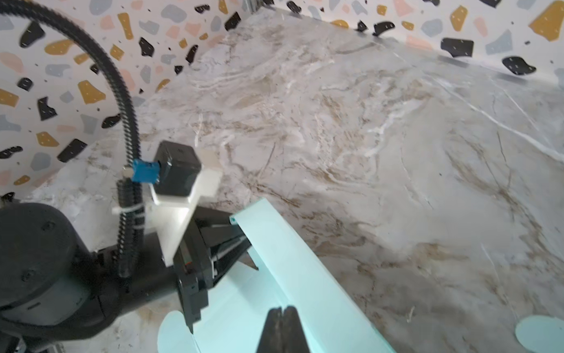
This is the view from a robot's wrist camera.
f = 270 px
### Is pixel (x=426, y=204) more distant from the camera than 190 millimeters?
[A] Yes
[B] No
A

### pixel (x=311, y=69) vs pixel (x=86, y=230), which is further away
[A] pixel (x=86, y=230)
[B] pixel (x=311, y=69)
B

### depth of pixel (x=560, y=203)
[A] 337 millimeters
[B] 165 millimeters
A

### What's the range from the camera to pixel (x=449, y=118)?
[A] 430 millimeters
[B] 267 millimeters
[C] 1111 millimeters
[D] 691 millimeters
A

### Farther one, pixel (x=206, y=283) or pixel (x=422, y=189)?
[A] pixel (x=206, y=283)
[B] pixel (x=422, y=189)
B

### How much distance lies between pixel (x=449, y=118) and pixel (x=206, y=283), point to point?
[A] 416 millimeters
[B] 617 millimeters
A

